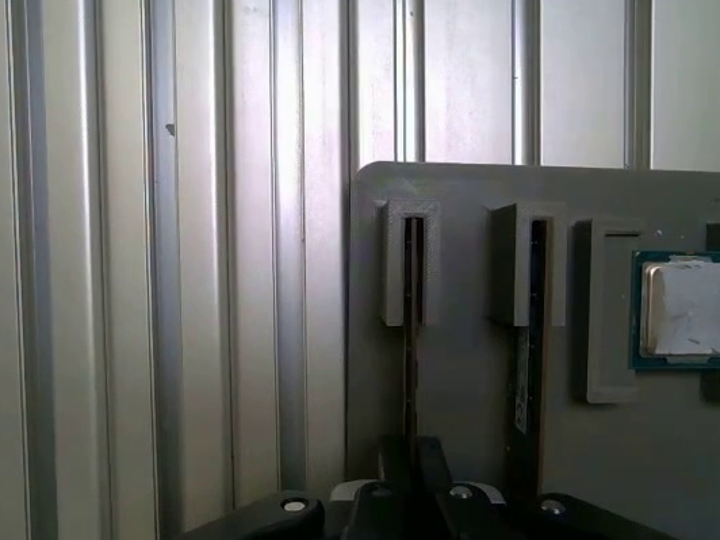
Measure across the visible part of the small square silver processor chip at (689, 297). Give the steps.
Real size ≈ 3.1 cm
Opposite edges: (687, 358), (691, 259)
Apparent size = √((691 - 687)² + (358 - 259)²) = 99 px
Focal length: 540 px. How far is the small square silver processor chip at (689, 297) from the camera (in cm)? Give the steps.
Distance from the camera = focal length · real size / apparent size = 540 · 3.1 / 99 = 16.9 cm
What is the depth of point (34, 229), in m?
0.165
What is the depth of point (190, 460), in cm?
17.1
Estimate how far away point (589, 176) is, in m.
0.172
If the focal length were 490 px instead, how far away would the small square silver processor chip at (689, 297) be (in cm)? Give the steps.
Distance from the camera = focal length · real size / apparent size = 490 · 3.1 / 99 = 15.3 cm
